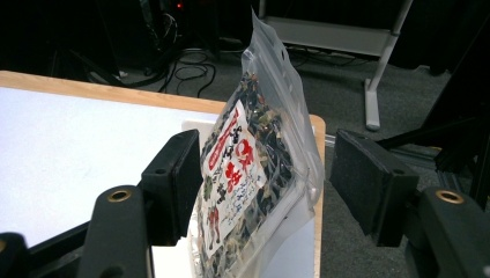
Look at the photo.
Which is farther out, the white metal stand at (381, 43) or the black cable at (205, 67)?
black cable
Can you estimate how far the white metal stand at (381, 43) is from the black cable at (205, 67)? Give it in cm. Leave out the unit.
110.9
